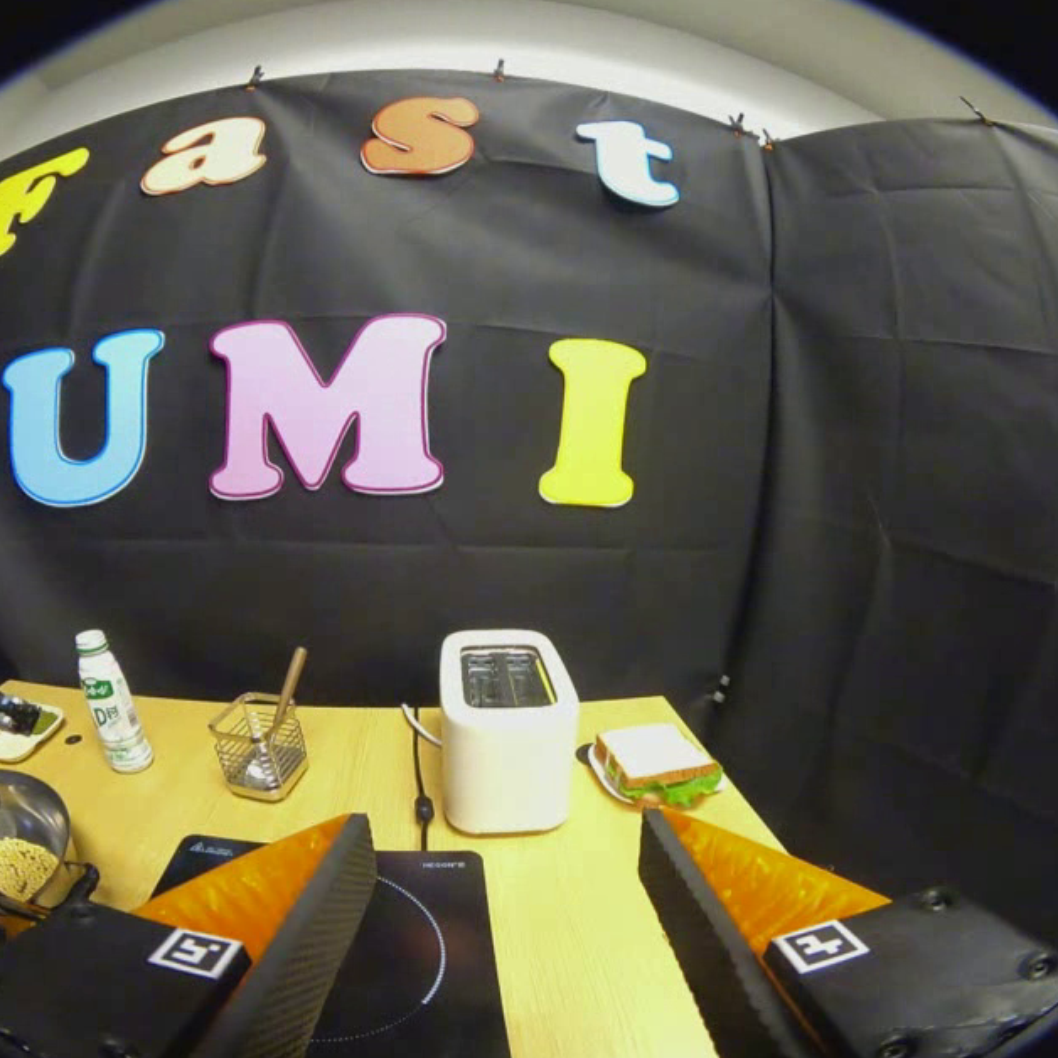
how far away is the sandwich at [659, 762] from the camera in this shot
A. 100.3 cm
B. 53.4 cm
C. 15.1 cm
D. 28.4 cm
B

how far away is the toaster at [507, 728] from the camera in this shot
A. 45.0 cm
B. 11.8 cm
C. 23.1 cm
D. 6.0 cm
A

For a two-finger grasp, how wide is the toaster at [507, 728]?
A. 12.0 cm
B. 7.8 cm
A

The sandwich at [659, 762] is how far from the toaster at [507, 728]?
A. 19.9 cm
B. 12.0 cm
A

